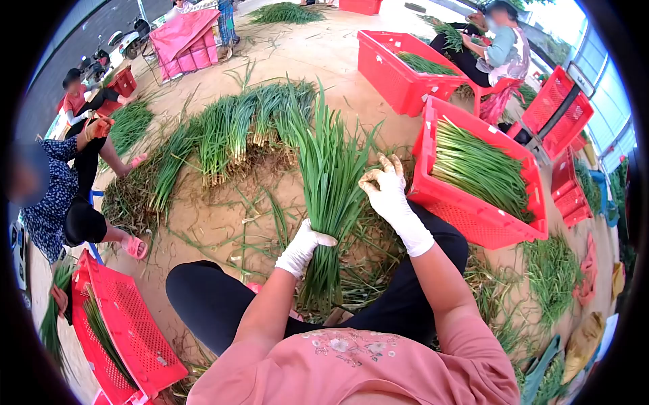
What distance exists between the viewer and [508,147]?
654 millimetres

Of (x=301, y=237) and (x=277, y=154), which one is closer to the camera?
(x=301, y=237)

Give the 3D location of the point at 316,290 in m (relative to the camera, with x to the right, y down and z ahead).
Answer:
(-0.023, 0.221, 0.481)

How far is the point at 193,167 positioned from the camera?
818 mm

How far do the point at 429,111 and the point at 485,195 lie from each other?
13.82 inches

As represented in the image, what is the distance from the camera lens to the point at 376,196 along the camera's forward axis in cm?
37.3

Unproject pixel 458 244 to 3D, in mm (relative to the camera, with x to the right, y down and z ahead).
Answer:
(316, 104, 414)

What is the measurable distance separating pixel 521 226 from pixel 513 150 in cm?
44.8

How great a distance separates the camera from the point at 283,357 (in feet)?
0.691

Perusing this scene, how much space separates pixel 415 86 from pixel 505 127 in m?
0.901

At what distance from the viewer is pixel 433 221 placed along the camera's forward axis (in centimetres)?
46.6

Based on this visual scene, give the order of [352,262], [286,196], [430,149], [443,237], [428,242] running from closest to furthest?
[428,242] → [443,237] → [430,149] → [352,262] → [286,196]

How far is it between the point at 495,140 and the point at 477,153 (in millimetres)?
212

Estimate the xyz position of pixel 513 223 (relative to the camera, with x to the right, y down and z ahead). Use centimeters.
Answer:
(61.5, 7.3, 46.8)

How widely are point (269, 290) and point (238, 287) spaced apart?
4.94 inches

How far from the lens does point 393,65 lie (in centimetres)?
83.0

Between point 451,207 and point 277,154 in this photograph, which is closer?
point 451,207

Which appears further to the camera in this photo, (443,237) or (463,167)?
(463,167)

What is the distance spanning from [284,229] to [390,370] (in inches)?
24.14

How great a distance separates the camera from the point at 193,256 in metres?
0.688

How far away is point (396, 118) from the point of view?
1033 millimetres

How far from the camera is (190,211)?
765 millimetres

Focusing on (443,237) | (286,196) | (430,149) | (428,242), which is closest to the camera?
(428,242)
